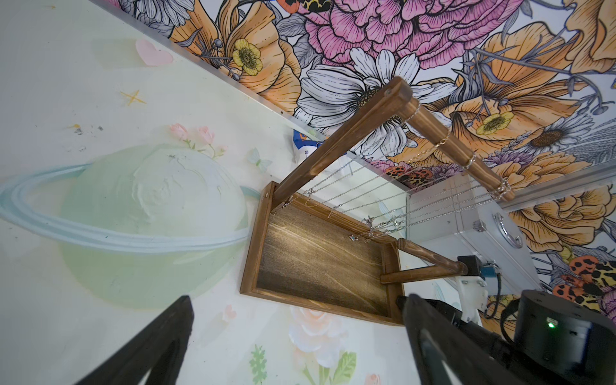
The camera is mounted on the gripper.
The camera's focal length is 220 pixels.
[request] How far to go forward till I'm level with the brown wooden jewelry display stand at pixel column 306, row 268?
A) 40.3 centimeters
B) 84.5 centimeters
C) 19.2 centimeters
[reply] C) 19.2 centimeters
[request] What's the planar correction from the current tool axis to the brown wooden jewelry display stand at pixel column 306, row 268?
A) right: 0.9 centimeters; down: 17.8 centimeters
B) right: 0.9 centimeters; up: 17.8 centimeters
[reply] A) right: 0.9 centimeters; down: 17.8 centimeters
